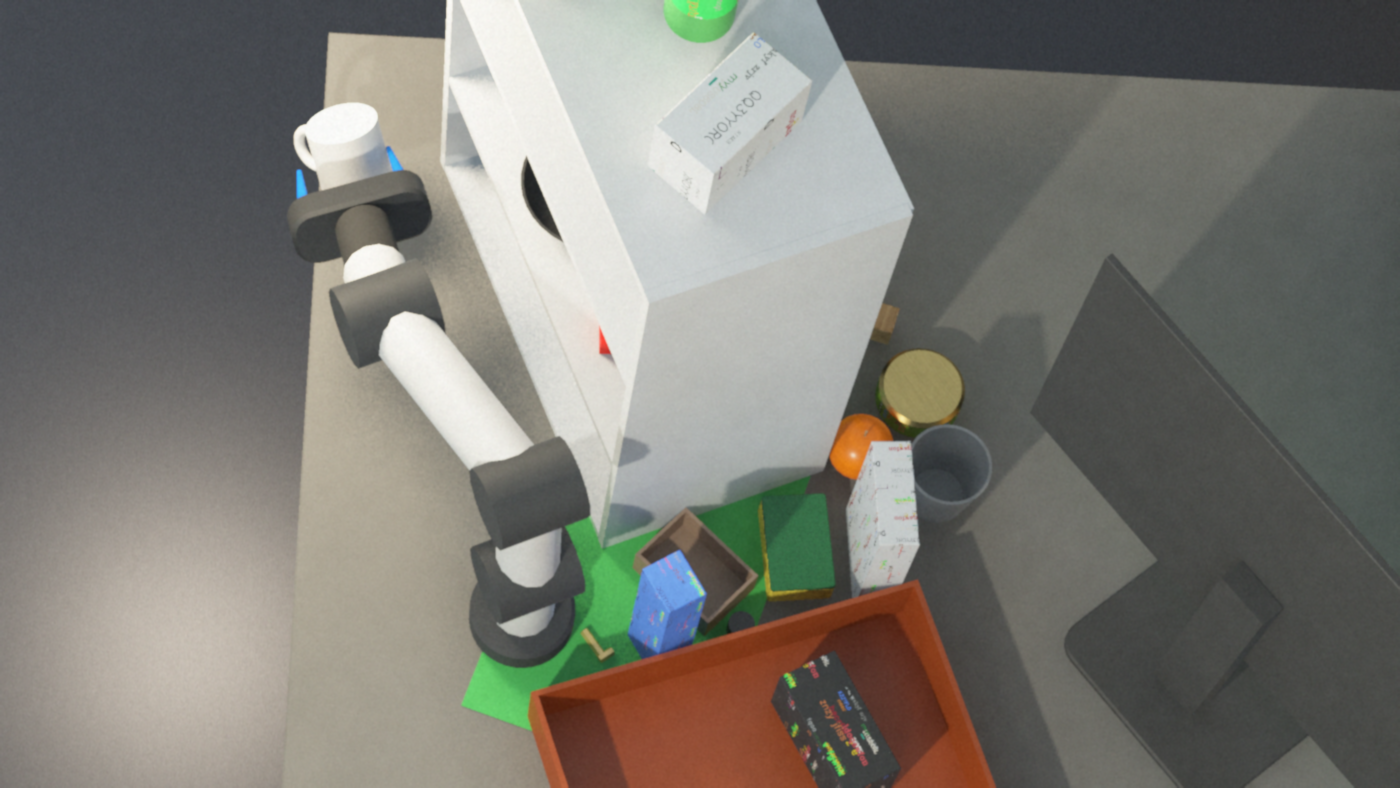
distance from camera to the spot at column 1178, row 134? -> 3.34 meters.
What's the range from the camera to the hex key at pixel column 597, row 647? -> 3.05 meters.
Work out how far the tray at pixel column 706, row 563 is from the camera's viewpoint. -> 3.10 meters.
Q: distance between the monitor at pixel column 1221, row 560 and the tray at pixel column 706, row 563? -> 0.50 meters.
Measure the hex key at pixel column 597, row 647 to the can at pixel column 919, row 391, straight line. -> 0.41 meters.
